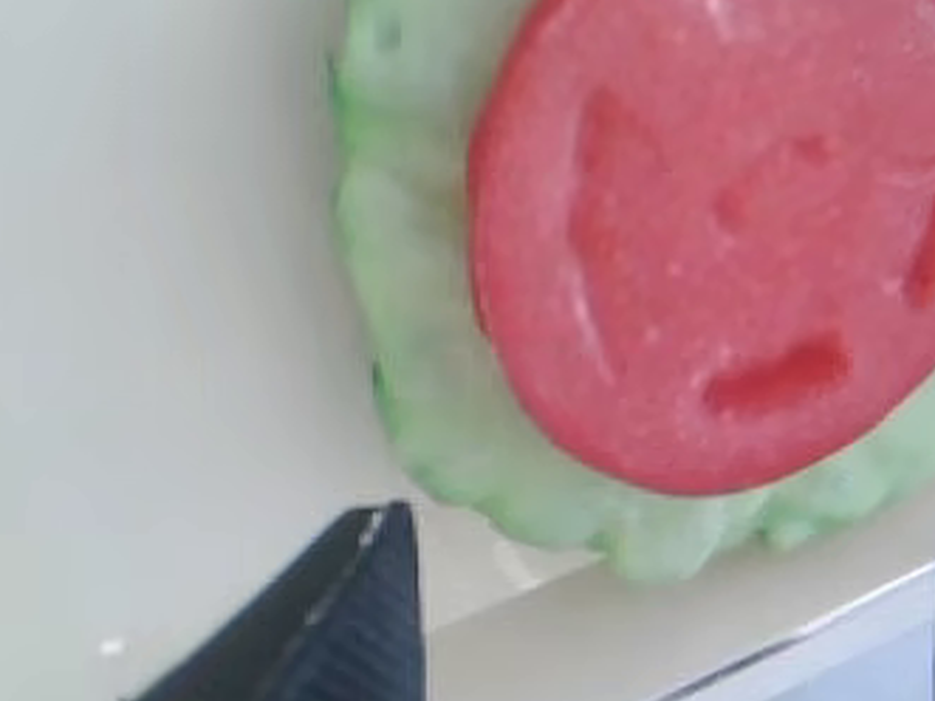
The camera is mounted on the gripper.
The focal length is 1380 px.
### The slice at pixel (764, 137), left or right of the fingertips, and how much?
Right: 1 centimetre

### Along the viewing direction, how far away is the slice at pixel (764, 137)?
17 centimetres

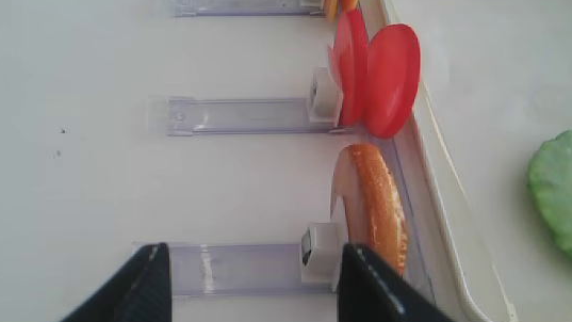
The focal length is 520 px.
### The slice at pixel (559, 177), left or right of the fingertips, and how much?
Right: 21 centimetres

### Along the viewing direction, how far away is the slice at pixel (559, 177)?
35 centimetres

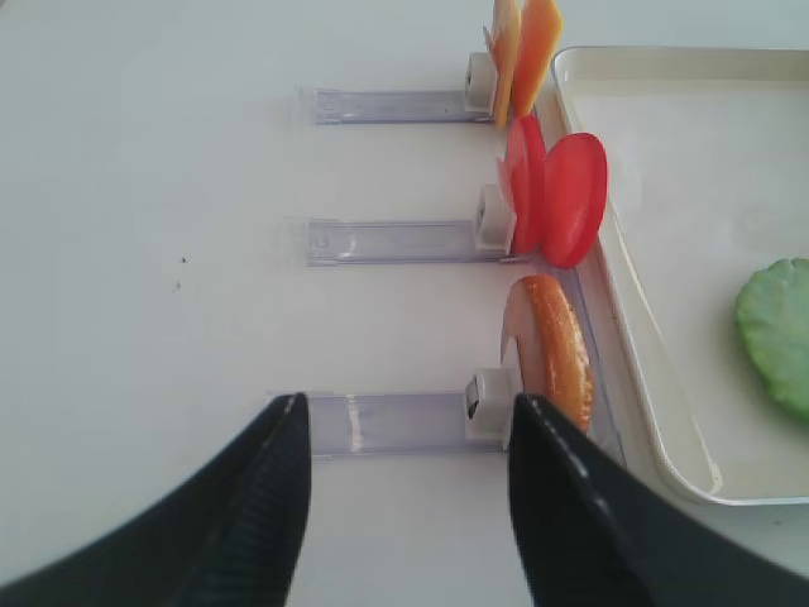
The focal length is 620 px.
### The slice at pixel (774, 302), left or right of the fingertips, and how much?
Right: 21 centimetres

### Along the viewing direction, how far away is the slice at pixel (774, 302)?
36 centimetres

